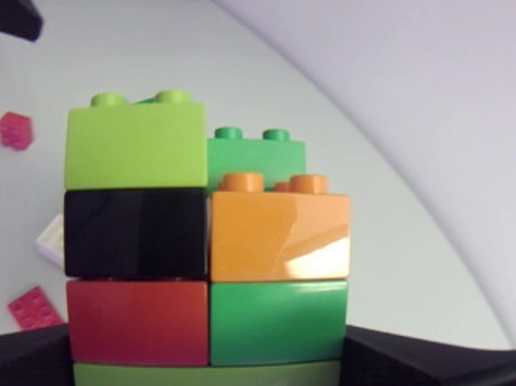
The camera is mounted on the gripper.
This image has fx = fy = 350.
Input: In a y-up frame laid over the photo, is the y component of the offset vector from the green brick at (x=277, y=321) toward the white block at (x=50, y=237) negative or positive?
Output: positive
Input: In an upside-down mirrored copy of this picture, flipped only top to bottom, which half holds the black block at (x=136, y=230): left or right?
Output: left
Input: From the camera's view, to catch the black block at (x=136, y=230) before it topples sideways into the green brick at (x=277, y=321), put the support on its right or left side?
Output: right
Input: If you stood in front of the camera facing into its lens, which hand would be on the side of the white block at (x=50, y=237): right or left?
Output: right
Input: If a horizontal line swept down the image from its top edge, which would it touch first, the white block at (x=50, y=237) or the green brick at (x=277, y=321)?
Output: the white block
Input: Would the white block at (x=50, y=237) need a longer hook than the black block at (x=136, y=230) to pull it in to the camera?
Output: yes
